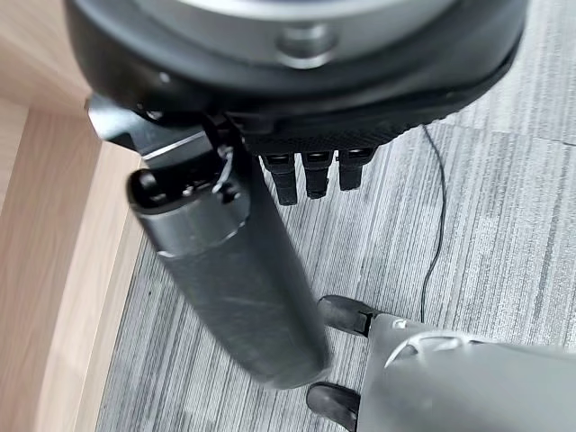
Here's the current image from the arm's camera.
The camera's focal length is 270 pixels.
In this picture, how far from the camera is the point at [544, 119]?
[a] 34.8cm
[b] 54.6cm
[c] 22.1cm
b
Length of the straight line joining the point at [31, 361] and the point at [544, 119]?
[a] 496.5cm
[b] 118.1cm
[c] 242.2cm
[d] 57.6cm
b
Estimate the distance from the camera to the point at [221, 336].
[a] 3.6cm
[b] 7.6cm
b
Say the depth of the point at [17, 374].
[a] 59.7cm
[b] 117.3cm
[c] 230.4cm
[d] 30.4cm
a
Give me the direct distance from the point at [378, 247] to the point at [221, 336].
[a] 54.2cm
[b] 30.9cm
[c] 167.4cm
[d] 95.3cm
a
Where along the depth axis is the point at [31, 398], counting from the camera?
[a] 129.6cm
[b] 59.1cm
b
how about the point at [378, 247], is it farther than 30cm from the camera
[a] No
[b] Yes
b
In this photo, does the point at [31, 361] lie less than 40cm from the point the shot was taken from?
[a] No
[b] Yes
a
